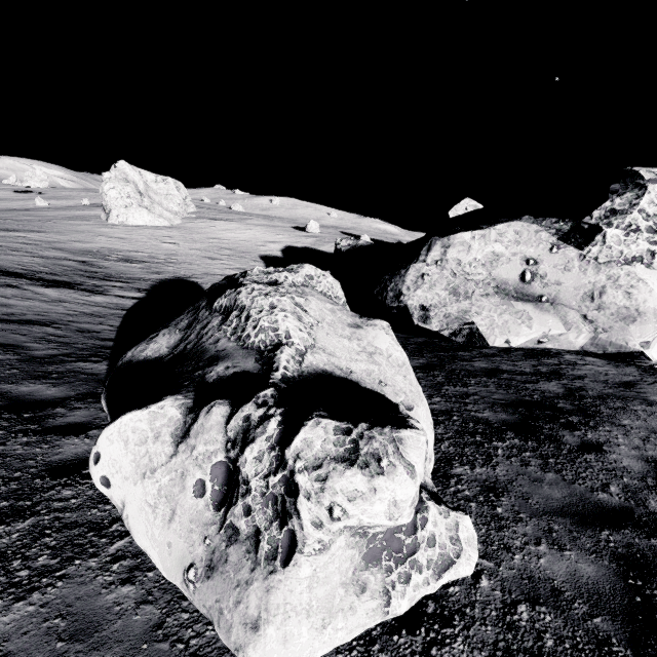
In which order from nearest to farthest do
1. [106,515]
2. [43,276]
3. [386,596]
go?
[386,596]
[106,515]
[43,276]

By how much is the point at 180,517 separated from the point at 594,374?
1427 cm

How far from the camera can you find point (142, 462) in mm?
2977

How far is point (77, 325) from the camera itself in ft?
35.3

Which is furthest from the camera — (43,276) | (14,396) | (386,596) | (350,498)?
(43,276)

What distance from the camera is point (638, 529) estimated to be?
4.35 m

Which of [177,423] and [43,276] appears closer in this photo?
[177,423]

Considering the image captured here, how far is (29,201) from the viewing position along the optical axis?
5872 centimetres

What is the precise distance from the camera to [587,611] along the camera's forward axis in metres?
3.12

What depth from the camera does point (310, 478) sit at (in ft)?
6.97

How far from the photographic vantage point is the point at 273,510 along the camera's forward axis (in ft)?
7.60

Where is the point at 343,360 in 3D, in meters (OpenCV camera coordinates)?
(0.20, 0.44, 4.42)

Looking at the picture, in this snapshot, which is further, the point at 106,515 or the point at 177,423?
the point at 106,515

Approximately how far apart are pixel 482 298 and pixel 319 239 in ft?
107

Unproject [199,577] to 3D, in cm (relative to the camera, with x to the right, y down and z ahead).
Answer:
(-97, 187, 247)

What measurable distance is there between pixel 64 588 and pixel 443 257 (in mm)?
14665

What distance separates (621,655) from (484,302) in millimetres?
11915

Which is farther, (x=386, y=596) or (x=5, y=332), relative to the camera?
(x=5, y=332)

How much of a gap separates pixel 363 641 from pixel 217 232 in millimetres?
43950

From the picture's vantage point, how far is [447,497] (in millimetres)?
4504

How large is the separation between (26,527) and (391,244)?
22.2 meters

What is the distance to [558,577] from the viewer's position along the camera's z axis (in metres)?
3.46

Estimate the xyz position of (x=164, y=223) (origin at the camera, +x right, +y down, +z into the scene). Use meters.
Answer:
(-20.59, -13.23, 41.31)
